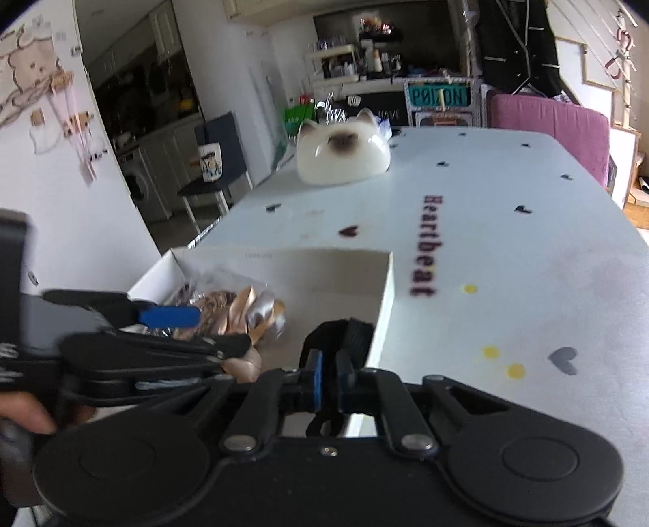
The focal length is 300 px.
**Question:** I'd like the distance from the camera to the point at (184, 180).
**Answer:** 2.35 m

**Question:** Can the camera see the pale table right now?
**Answer:** yep

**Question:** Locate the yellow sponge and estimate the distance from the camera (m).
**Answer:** not in this picture

